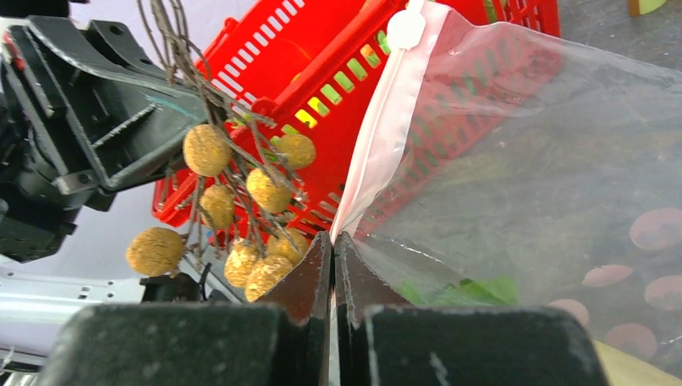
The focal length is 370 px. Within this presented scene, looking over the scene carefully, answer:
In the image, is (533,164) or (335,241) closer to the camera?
(335,241)

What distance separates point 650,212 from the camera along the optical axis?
0.302 meters

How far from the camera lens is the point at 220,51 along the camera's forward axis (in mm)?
540

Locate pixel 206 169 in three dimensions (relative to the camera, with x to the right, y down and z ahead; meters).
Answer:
(-0.062, -0.011, 0.169)

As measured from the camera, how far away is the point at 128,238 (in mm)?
739

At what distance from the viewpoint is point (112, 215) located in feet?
2.334

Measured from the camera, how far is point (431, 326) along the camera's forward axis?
3.3 centimetres

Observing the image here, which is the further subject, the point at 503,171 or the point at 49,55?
the point at 503,171

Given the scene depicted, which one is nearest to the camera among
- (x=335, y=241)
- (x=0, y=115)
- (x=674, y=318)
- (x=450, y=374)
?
(x=450, y=374)

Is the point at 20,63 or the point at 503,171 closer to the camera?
the point at 20,63

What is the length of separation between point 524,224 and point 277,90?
423 millimetres

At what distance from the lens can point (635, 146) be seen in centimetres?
33.0

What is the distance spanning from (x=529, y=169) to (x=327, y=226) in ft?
0.730

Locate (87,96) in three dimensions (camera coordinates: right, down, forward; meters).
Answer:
(-0.144, -0.055, 0.206)

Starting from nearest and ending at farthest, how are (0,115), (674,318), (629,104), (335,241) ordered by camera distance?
(335,241) < (0,115) < (674,318) < (629,104)

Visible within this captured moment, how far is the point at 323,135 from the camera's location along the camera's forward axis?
348 mm

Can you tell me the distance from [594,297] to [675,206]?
0.097 metres

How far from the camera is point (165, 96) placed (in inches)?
7.20

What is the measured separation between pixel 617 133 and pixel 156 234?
1.285ft

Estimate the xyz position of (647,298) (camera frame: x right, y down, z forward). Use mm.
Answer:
(233, 80, 276)

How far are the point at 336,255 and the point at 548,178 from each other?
0.309 metres

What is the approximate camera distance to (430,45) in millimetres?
141

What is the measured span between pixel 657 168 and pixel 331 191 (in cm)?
29.6
